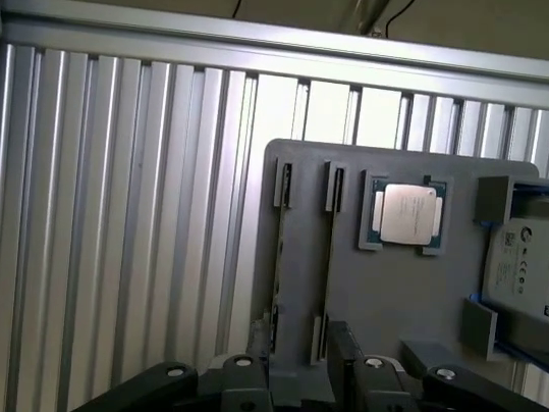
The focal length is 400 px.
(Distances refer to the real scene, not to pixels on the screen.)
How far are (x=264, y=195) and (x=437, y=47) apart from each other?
0.571ft

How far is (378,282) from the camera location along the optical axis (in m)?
0.304

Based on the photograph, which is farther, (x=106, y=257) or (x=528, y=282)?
(x=106, y=257)

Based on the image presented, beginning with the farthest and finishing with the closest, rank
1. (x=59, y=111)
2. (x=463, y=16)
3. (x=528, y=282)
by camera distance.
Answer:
(x=463, y=16), (x=59, y=111), (x=528, y=282)

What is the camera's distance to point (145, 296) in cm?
30.6

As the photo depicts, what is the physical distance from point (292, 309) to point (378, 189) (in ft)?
0.358

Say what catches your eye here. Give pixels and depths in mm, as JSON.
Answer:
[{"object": "shiny drive", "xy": [547, 273], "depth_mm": 238}, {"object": "square metal-lidded CPU", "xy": [407, 215], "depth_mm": 290}, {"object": "grey moulded tray", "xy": [389, 304], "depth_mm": 305}]

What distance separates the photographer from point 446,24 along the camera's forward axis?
3.855 ft

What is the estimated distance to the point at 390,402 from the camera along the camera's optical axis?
0.276ft

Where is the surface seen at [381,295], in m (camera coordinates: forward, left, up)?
(0.304, -0.081, -0.068)

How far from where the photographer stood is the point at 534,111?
316 mm

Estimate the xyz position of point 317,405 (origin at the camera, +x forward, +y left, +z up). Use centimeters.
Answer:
(27.2, -3.0, -13.7)

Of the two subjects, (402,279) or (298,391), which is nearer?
(298,391)

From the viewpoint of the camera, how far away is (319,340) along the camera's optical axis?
0.945 ft

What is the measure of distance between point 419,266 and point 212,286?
0.520ft

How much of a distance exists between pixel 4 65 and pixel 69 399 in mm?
261

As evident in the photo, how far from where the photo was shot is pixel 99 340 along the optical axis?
0.305 meters

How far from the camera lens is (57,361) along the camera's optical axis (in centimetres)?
30.4
